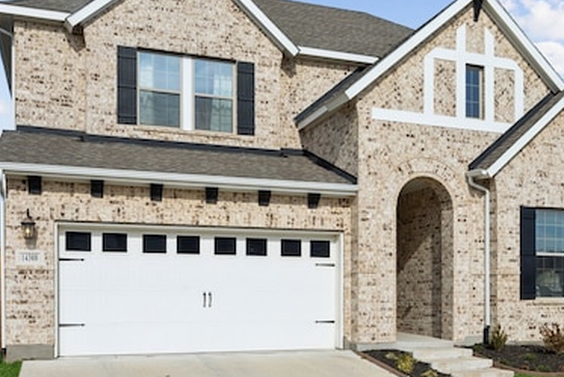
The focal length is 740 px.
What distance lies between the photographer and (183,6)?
16289 millimetres

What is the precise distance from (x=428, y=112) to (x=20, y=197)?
26.8ft

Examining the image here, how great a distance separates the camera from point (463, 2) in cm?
1593

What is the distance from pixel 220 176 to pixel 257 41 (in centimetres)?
405

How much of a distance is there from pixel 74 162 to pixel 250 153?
13.5ft

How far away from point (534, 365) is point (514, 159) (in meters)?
4.31

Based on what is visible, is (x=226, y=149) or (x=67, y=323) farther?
(x=226, y=149)

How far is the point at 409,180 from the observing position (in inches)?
608

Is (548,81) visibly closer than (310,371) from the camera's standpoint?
No

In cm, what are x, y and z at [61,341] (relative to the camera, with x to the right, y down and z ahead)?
(-389, 269, 1365)

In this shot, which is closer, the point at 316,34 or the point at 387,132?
the point at 387,132

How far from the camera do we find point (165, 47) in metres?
16.1

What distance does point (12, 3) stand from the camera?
15.4m

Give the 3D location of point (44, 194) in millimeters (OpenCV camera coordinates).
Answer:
(-4148, 96, 13452)

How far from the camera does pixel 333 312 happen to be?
15330 millimetres

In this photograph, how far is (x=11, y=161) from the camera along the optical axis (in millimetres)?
13136

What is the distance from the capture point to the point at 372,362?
45.7ft

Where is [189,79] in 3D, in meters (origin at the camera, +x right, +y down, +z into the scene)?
(-2.00, -2.38, 16.37)

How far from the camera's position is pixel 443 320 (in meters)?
15.6

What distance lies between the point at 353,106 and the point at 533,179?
167 inches

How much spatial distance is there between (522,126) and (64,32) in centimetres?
1002
